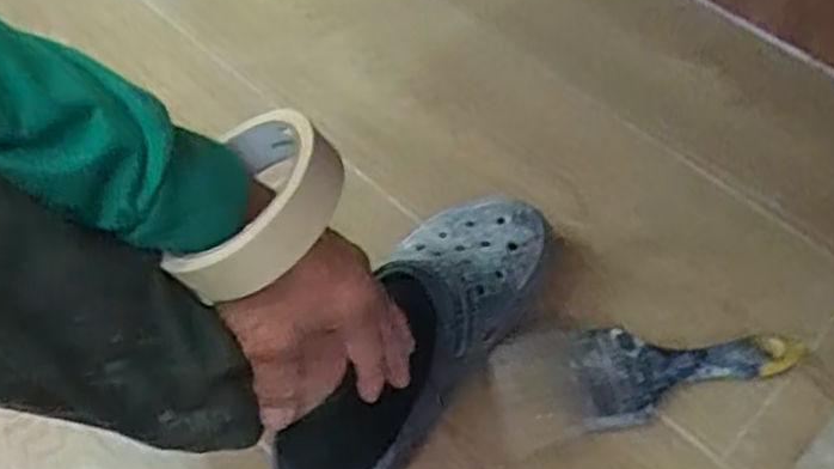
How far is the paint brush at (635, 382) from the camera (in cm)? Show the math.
Edges: (496, 426), (802, 343)
Real size across the line of sight ~ 21.9 cm
Apparent size = sqrt((802 - 496)**2 + (426 - 343)**2) = 317 px
Focal length ~ 860 px
Depth = focal length * real size / apparent size = 860 * 21.9 / 317 = 59.4 cm
